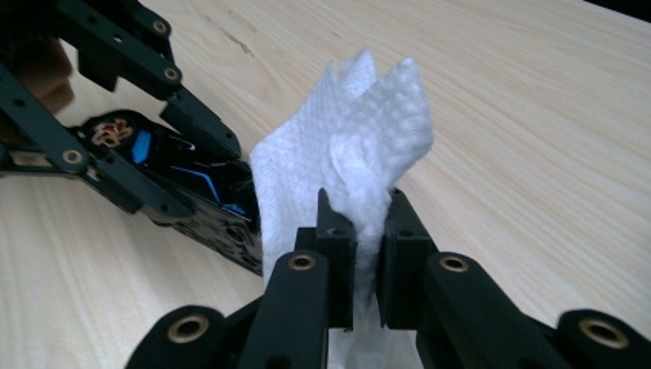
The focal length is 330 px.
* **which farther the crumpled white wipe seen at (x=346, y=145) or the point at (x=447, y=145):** point at (x=447, y=145)
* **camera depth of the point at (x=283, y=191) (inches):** 4
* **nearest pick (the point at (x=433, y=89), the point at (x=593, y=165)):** point at (x=593, y=165)
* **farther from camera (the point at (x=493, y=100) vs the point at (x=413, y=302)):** point at (x=493, y=100)
